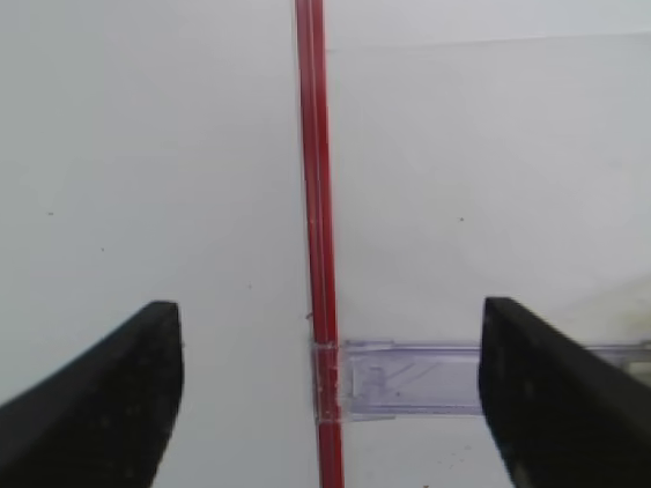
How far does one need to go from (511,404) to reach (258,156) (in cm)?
15.4

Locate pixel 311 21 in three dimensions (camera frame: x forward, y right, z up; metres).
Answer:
(0.210, -0.005, 0.084)

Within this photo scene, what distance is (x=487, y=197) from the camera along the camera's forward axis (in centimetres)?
22.9

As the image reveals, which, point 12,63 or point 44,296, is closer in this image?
point 12,63

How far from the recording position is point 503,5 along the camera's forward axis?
0.666 ft

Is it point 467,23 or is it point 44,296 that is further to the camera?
point 44,296

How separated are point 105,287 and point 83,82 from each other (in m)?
0.09

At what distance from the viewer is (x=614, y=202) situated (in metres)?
0.23

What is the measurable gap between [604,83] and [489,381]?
147 mm

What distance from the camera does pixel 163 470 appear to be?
0.29m

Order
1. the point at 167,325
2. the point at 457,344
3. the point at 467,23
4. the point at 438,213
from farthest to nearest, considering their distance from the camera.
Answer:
the point at 457,344 → the point at 438,213 → the point at 467,23 → the point at 167,325

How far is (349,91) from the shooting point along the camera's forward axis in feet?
0.72

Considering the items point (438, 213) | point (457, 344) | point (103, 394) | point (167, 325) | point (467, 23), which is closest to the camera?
point (103, 394)

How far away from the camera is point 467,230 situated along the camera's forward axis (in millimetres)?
234

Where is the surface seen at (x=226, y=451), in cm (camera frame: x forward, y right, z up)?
(28.3, -4.8, -10.0)

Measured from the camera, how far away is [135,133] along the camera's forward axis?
231 mm

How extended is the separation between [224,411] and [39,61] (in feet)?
0.57

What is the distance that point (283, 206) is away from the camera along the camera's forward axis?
9.33 inches

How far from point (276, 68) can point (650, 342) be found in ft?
0.64

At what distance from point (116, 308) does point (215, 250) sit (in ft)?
0.18

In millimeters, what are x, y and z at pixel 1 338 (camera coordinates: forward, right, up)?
(271, -151, -44)

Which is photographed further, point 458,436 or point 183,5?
point 458,436

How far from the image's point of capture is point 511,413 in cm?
10.5
